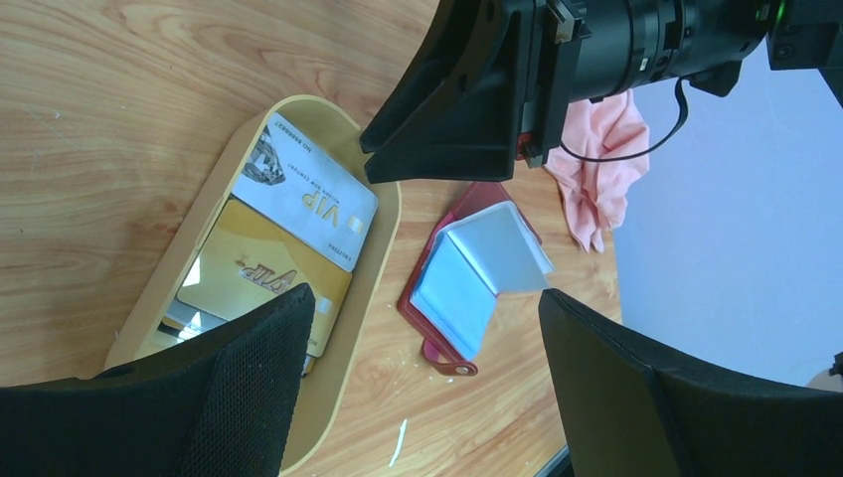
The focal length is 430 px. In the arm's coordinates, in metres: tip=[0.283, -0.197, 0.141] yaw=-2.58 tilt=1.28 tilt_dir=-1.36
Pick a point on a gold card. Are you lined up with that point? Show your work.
Gold card: pixel (252, 262)
Going straight down, the gripper lands at: (244, 310)
Gap right in the picture ≈ -0.010 m
Gap up in the picture ≈ 0.022 m
Picture right, in the arm's axes = (cos(yaw), sin(yaw)) = (cos(-2.58), sin(-2.58)) = (-0.846, -0.533)
Picture up, in the arm's axes = (-sin(yaw), cos(yaw)) = (0.533, -0.846)
Move = gap right × picture right + gap up × picture up = -0.010 × (-0.846, -0.533) + 0.022 × (0.533, -0.846) = (0.020, -0.013) m
Target = tip + move = (0.283, -0.197) + (0.020, -0.013) = (0.303, -0.210) m
Distance to move = √(0.020² + (-0.013)²) = 0.024 m
Lined up (within 0.02 m)? 0.024 ≥ 0.02, so no
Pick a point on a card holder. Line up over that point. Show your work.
Card holder: pixel (484, 194)
Going straight down, the gripper lands at: (244, 310)
Gap right in the picture ≈ 0.197 m
Gap up in the picture ≈ 0.120 m
Picture right, in the arm's axes = (cos(yaw), sin(yaw)) = (cos(-2.58), sin(-2.58)) = (-0.846, -0.533)
Picture up, in the arm's axes = (-sin(yaw), cos(yaw)) = (0.533, -0.846)
Move = gap right × picture right + gap up × picture up = 0.197 × (-0.846, -0.533) + 0.120 × (0.533, -0.846) = (-0.103, -0.207) m
Target = tip + move = (0.283, -0.197) + (-0.103, -0.207) = (0.180, -0.404) m
Distance to move = √((-0.103)² + (-0.207)²) = 0.231 m
Already lined up (within 0.02 m)? 0.231 ≥ 0.02, so no
